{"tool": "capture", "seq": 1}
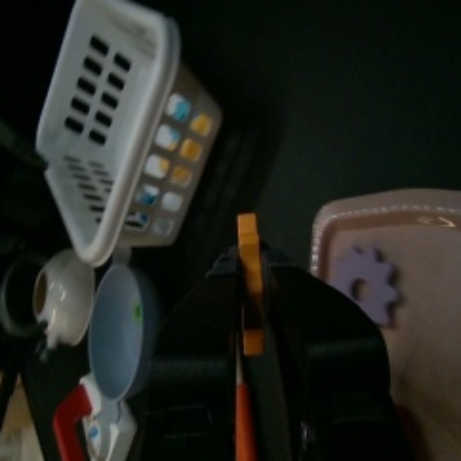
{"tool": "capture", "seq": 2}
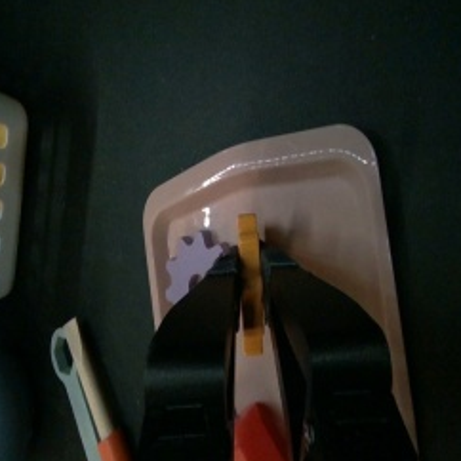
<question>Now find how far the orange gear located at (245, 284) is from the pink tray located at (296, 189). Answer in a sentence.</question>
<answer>The distance of the pink tray located at (296, 189) from the orange gear located at (245, 284) is about 56 millimeters.</answer>
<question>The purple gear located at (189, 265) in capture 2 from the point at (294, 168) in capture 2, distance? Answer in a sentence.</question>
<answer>The Euclidean distance from the purple gear located at (189, 265) in capture 2 to the point at (294, 168) in capture 2 measures 84 millimeters.</answer>
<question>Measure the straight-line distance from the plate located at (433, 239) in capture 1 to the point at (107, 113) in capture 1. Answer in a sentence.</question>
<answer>The plate located at (433, 239) in capture 1 and the point at (107, 113) in capture 1 are 519 millimeters apart.</answer>
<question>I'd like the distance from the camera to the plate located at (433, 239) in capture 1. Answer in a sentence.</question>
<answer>Looking through the camera, the plate located at (433, 239) in capture 1 is about 207 millimeters away.</answer>
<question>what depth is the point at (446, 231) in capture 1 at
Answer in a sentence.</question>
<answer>The point at (446, 231) in capture 1 sits 203 millimeters from the camera.</answer>
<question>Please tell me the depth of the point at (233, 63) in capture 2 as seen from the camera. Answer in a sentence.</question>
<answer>The camera's distance to the point at (233, 63) in capture 2 comes out to 179 millimeters.</answer>
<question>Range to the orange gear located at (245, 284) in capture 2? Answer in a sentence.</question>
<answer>Judging by eye, the orange gear located at (245, 284) in capture 2 is 127 millimeters from the camera.</answer>
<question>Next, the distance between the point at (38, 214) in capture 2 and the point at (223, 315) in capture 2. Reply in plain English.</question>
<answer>Straight-line distance, the point at (38, 214) in capture 2 to the point at (223, 315) in capture 2: 287 millimeters.</answer>
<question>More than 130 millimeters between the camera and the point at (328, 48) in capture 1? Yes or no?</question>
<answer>yes</answer>
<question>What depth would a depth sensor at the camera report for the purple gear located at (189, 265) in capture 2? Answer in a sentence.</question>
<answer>The estimated depth of the purple gear located at (189, 265) in capture 2 from the camera is 197 millimeters.</answer>
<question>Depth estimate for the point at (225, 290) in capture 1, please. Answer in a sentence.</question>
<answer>Along the camera's viewing axis, the point at (225, 290) in capture 1 is 100 millimeters out.</answer>
